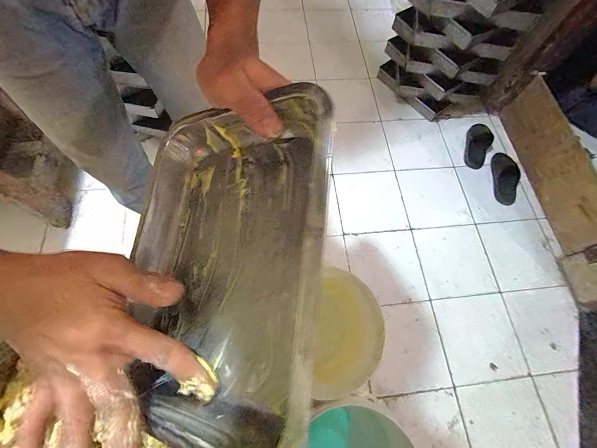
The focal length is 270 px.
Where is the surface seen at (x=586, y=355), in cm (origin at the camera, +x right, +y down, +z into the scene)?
(109.4, 49.8, 102.0)

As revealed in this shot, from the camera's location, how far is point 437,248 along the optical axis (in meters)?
1.13

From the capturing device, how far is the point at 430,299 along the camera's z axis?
1.05 m

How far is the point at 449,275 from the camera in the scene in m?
1.08

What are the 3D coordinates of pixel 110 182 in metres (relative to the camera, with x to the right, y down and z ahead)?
(-0.459, -0.102, 0.654)

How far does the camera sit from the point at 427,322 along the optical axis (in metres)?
1.01

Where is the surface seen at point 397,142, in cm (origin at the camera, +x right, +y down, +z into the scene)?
(51.2, -41.7, 138.5)

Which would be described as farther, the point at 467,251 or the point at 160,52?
the point at 467,251

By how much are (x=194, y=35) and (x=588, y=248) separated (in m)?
1.40

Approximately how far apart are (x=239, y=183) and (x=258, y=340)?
13.6 cm

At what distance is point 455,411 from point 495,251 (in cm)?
63.3

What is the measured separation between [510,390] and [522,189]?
85.7 centimetres

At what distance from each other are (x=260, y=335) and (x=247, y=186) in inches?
4.98

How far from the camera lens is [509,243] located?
111.6 cm

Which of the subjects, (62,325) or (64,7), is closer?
(62,325)

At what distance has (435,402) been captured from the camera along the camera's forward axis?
893mm

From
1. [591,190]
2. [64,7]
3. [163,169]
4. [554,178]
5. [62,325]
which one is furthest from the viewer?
[554,178]

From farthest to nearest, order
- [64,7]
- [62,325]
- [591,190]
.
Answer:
[591,190] > [64,7] > [62,325]

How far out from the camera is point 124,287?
20.4cm

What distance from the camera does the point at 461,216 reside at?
1.18 m

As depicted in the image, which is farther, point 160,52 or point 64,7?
point 160,52

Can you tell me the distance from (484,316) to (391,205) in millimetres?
557

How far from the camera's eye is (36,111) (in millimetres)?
477
